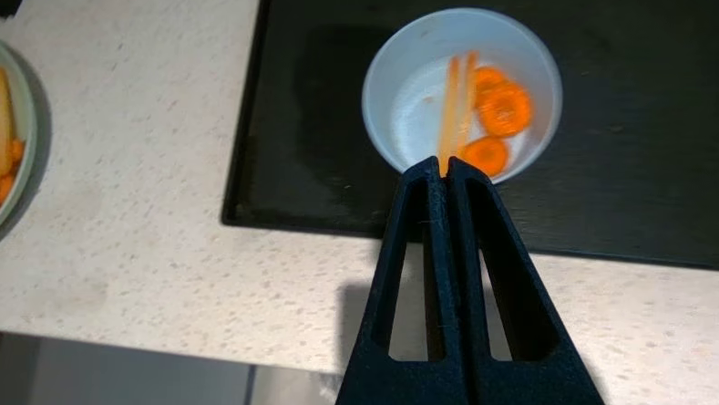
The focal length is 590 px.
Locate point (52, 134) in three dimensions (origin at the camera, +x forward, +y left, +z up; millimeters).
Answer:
(460, 231, 51)

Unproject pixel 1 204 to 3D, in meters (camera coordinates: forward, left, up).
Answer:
(0.436, 0.255, -0.002)

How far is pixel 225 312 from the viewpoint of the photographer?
0.411 m

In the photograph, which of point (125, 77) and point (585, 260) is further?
point (125, 77)

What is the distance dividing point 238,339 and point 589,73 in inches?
12.02

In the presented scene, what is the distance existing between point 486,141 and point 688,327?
0.584ft

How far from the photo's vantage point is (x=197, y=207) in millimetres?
431

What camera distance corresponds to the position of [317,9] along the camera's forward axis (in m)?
0.447

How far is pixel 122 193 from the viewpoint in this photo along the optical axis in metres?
0.441

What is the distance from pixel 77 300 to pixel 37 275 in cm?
3.6

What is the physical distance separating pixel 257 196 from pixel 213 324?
9.2 centimetres

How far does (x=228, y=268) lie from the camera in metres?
0.418

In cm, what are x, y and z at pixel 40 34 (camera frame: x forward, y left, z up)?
(48.1, 25.1, 13.3)

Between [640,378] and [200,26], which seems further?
[200,26]

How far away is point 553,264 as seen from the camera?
38.8 centimetres

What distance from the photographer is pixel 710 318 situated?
36.9 cm

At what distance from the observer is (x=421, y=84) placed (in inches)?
16.39

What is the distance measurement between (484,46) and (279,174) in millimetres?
166

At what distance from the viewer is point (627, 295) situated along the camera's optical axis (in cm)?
37.8

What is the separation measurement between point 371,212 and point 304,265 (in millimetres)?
59
